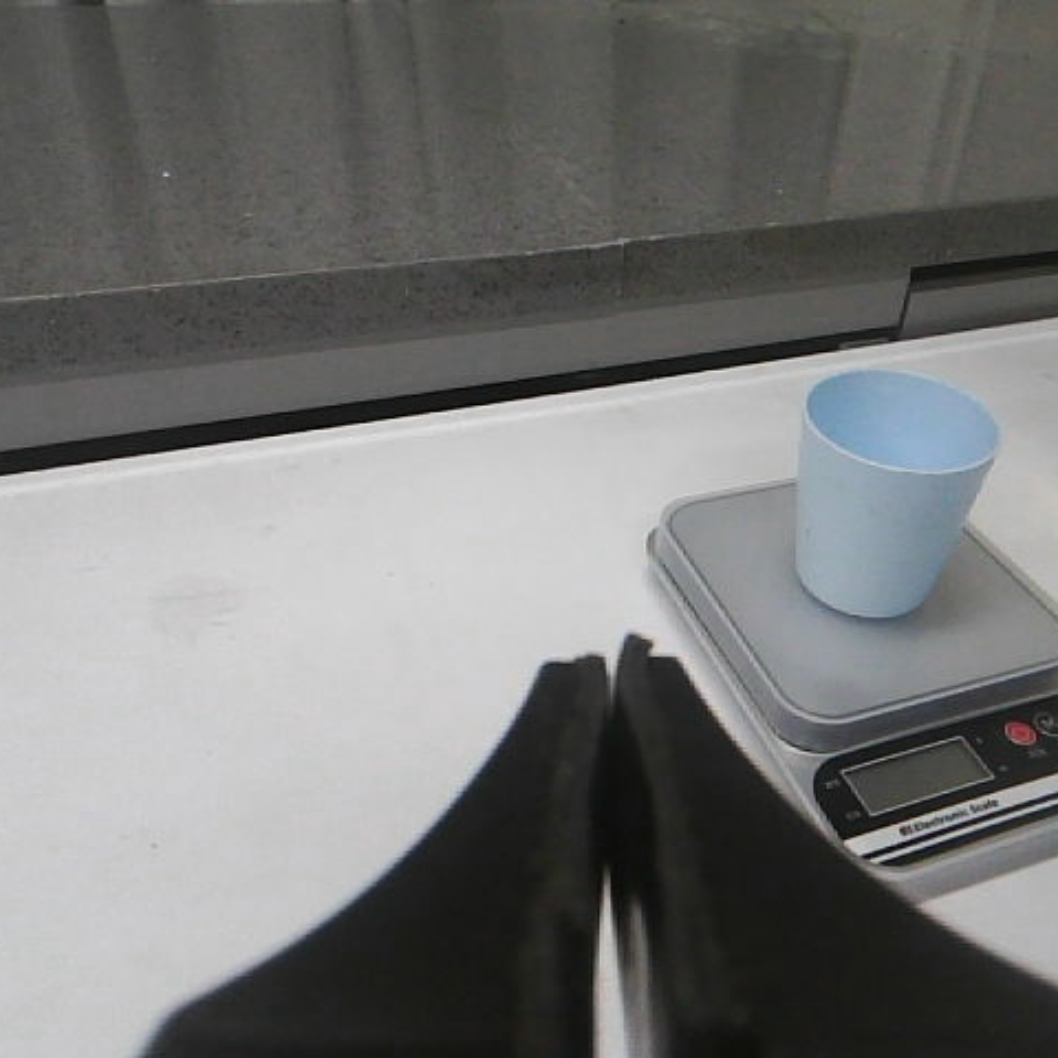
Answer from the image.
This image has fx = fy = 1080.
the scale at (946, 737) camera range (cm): 41.7
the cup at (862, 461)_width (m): 0.064
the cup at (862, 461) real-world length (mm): 101
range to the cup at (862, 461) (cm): 39.4
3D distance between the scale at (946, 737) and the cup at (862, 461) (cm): 11.4
